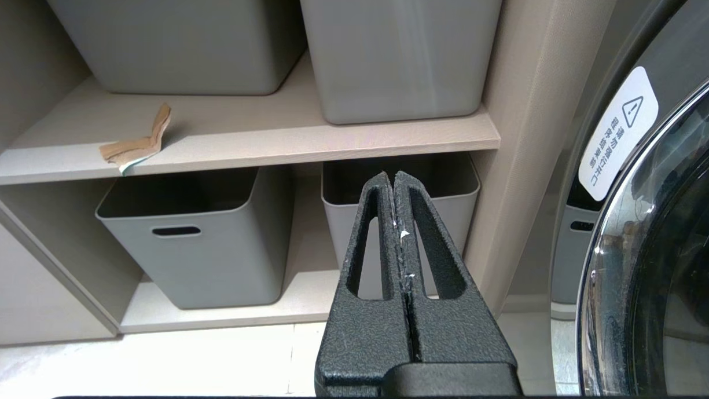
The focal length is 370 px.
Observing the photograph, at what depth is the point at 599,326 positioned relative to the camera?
308 millimetres

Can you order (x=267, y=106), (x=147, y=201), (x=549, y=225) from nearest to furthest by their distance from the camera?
(x=549, y=225) < (x=267, y=106) < (x=147, y=201)

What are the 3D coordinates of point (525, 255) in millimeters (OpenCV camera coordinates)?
(229, 74, 494)

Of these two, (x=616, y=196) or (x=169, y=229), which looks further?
(x=169, y=229)

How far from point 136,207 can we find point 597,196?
0.711m

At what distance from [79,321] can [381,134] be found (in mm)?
698

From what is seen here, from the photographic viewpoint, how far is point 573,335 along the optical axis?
0.330m

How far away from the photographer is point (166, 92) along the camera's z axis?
642 mm

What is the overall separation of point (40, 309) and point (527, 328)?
839 millimetres

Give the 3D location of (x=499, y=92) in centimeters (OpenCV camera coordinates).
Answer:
(19.2, -14.1, 48.7)

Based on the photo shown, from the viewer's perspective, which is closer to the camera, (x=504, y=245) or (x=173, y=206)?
(x=504, y=245)

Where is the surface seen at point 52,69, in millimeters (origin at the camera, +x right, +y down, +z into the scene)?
(-524, -227, 649)

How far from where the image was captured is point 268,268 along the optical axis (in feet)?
2.385

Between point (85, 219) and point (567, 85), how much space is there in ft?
2.648

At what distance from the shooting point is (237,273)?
2.326 feet

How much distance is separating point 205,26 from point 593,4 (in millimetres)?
496

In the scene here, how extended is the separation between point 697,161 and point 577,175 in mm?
96

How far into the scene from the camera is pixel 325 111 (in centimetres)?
53.3

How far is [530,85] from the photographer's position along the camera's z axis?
0.403m

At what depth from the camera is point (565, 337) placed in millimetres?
342

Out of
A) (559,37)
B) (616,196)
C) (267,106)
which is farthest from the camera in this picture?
(267,106)

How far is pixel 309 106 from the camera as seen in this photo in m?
0.593

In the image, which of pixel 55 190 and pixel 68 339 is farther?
pixel 68 339
